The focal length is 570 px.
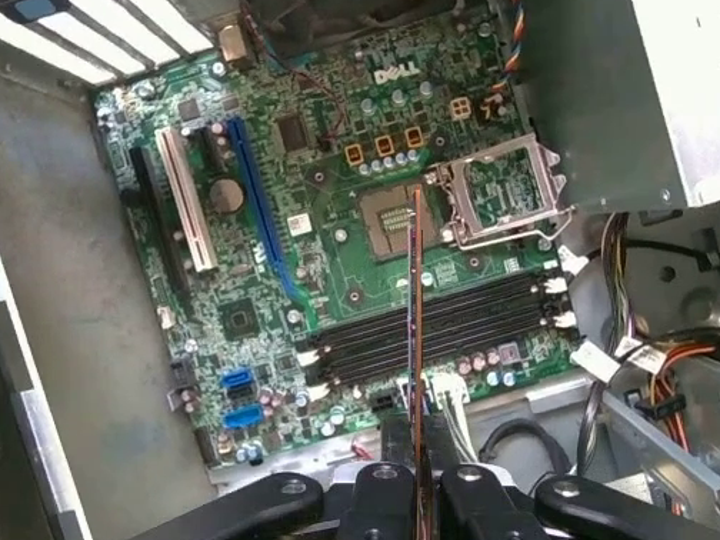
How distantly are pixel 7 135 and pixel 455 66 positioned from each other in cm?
23.7

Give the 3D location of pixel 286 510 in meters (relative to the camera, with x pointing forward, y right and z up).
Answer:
(0.102, -0.013, -0.043)

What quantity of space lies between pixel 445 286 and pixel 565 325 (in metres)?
0.072

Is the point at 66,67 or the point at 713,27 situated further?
the point at 66,67

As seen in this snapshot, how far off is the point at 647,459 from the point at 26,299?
1.018 ft

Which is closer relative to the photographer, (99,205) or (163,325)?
(99,205)

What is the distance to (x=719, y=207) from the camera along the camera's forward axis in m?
0.337

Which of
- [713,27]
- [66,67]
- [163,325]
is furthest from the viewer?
[163,325]

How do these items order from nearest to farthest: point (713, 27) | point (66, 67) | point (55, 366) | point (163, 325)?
1. point (713, 27)
2. point (55, 366)
3. point (66, 67)
4. point (163, 325)

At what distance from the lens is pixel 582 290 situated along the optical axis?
34.5 centimetres

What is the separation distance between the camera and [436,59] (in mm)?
330

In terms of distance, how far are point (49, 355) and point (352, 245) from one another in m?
0.168

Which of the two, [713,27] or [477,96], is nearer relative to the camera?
[713,27]

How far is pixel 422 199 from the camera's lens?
1.089 feet

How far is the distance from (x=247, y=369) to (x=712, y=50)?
0.932 ft

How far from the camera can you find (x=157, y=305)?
0.350 m

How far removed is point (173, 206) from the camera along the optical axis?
341 mm

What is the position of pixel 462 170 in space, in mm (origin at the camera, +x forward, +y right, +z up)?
(326, 59, 58)

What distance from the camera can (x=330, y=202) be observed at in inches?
13.37

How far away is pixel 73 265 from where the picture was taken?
0.940 feet

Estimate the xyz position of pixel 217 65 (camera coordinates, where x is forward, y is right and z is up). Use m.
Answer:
(0.335, -0.085, 0.122)

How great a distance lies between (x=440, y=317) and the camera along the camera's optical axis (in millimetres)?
337

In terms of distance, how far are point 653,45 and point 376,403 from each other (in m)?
0.235
